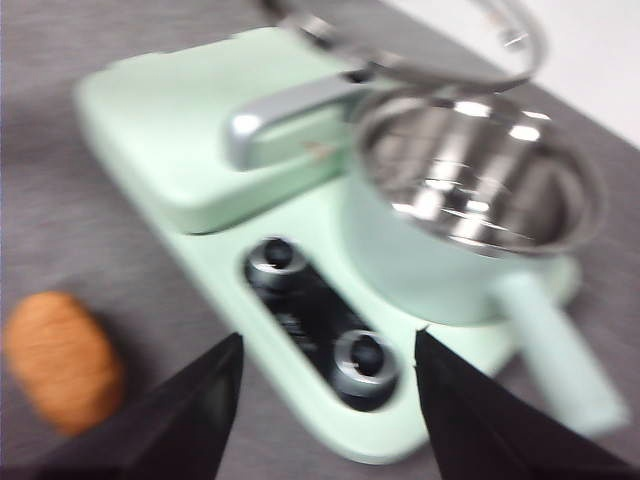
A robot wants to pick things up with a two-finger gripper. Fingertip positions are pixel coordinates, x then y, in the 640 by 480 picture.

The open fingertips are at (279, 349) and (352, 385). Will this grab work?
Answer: No

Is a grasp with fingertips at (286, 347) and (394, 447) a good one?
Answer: No

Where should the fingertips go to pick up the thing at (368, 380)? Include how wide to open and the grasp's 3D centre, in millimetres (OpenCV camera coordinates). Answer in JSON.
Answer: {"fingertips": [[321, 340], [404, 394]], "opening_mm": 58, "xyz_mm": [20, 78, 273]}

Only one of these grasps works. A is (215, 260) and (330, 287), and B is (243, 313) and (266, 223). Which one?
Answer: B

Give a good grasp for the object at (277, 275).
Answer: [[254, 228], [303, 307]]

